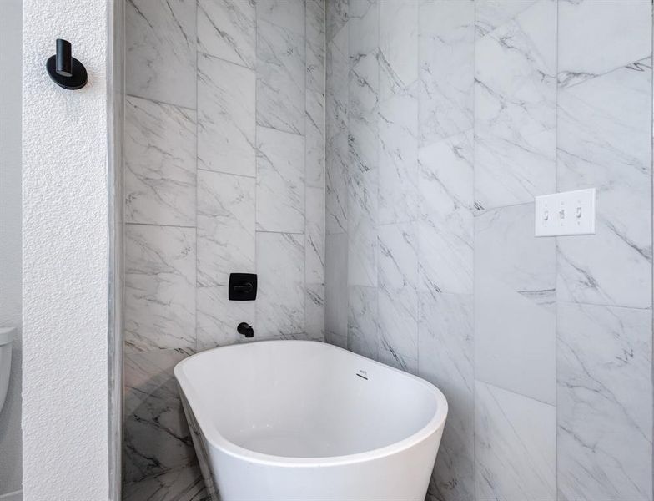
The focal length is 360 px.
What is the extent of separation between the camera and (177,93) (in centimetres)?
181

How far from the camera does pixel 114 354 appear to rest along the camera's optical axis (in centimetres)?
82

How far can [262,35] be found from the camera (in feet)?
6.71

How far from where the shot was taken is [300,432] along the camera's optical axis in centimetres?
177

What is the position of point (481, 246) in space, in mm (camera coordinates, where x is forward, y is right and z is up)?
(1265, 539, 13)

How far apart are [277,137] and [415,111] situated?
855 millimetres

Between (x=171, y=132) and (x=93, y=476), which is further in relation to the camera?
(x=171, y=132)

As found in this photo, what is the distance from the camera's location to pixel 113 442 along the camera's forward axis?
819mm

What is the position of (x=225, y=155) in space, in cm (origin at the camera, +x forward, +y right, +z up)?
(193, -54, 50)

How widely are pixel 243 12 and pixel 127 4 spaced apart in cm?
58

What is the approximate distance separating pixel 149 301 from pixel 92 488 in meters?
1.05

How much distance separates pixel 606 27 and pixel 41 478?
65.0 inches

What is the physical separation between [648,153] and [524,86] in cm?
42

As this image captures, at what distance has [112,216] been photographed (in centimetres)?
78

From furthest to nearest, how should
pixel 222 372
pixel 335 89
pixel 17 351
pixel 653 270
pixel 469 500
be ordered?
pixel 335 89, pixel 222 372, pixel 469 500, pixel 653 270, pixel 17 351

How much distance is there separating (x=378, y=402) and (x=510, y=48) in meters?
1.38

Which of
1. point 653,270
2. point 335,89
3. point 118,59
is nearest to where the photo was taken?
point 653,270

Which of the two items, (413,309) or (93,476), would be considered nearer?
(93,476)

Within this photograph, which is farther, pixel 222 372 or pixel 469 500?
pixel 222 372

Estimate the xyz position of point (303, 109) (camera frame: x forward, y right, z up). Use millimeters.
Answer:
(2174, -142, 842)

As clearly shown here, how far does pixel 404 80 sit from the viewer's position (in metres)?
1.62

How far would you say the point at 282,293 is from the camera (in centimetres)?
208

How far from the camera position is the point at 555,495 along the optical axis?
3.39ft
